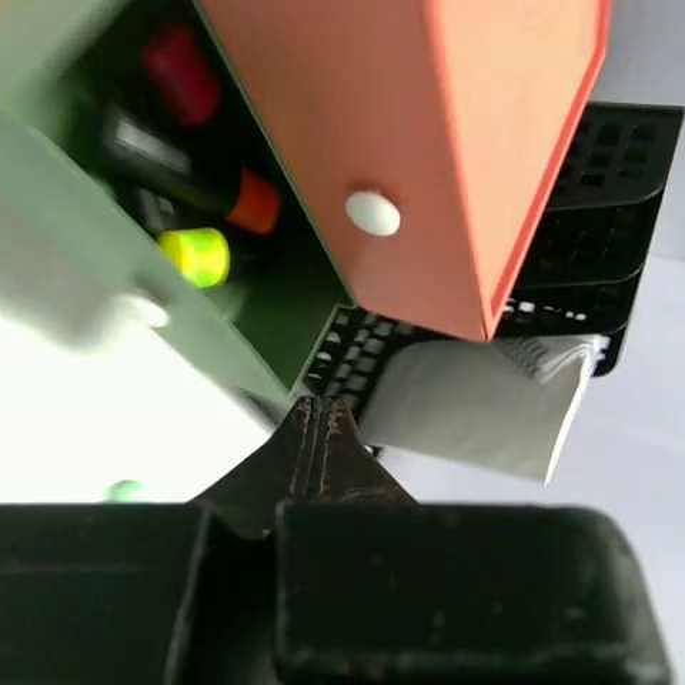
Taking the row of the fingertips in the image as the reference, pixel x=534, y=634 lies below it.
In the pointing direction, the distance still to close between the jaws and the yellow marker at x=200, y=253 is 104mm.
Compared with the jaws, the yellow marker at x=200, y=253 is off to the left.
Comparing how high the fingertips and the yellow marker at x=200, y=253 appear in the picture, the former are lower.
